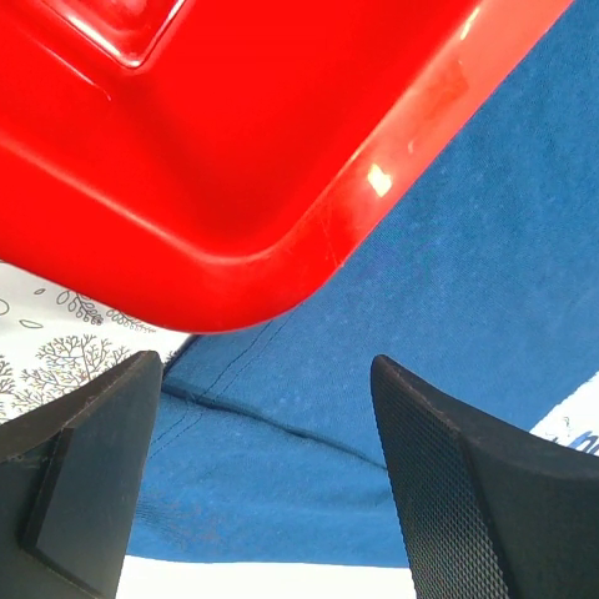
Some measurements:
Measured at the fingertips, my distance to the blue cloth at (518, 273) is six inches.
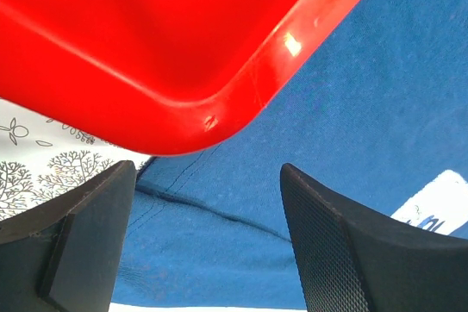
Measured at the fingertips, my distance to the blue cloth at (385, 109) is six inches.
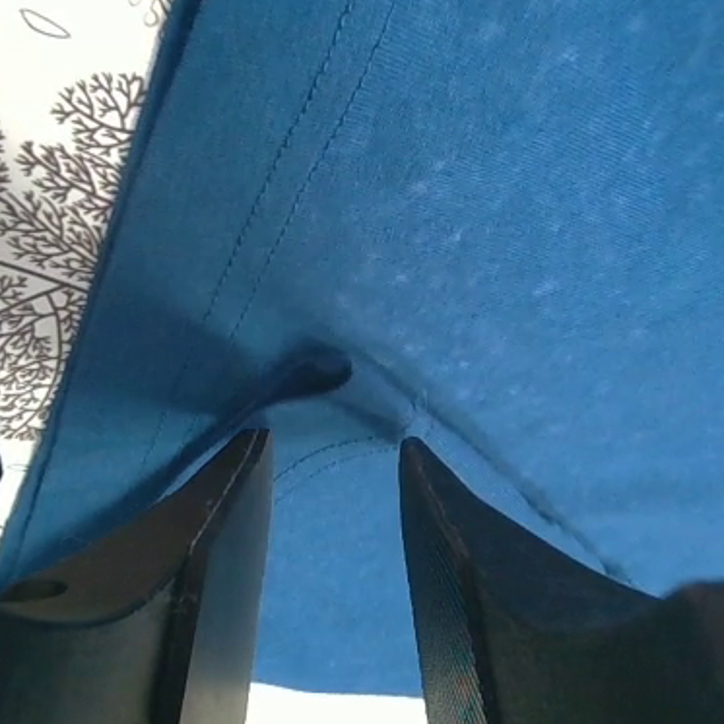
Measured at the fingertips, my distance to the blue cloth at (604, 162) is three inches.
